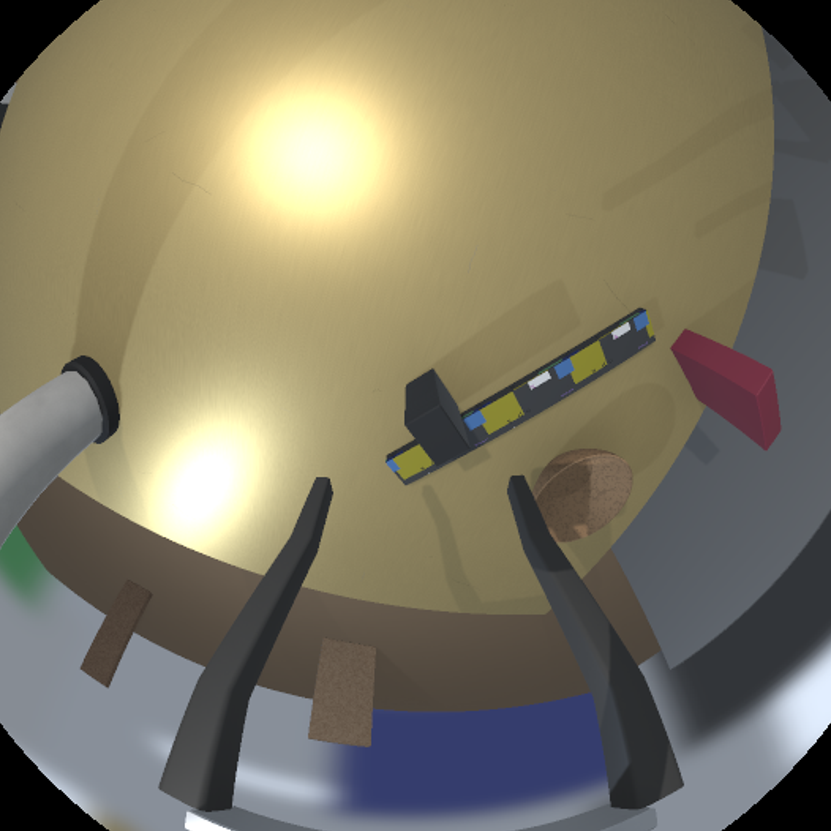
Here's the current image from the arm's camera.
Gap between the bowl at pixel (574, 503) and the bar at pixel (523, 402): 38 mm
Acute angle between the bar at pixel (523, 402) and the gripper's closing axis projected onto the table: 32 deg
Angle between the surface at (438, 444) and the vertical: 90 deg
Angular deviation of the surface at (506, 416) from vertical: 90 deg
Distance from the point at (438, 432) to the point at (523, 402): 78 mm
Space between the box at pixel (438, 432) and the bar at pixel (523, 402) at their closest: 7 mm
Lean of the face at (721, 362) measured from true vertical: 0 deg
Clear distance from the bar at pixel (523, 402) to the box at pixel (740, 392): 28 mm
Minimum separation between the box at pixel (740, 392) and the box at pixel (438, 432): 184 mm
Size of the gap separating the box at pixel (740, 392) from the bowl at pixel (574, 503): 93 mm
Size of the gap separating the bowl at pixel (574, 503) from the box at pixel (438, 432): 73 mm
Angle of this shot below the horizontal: 63 deg
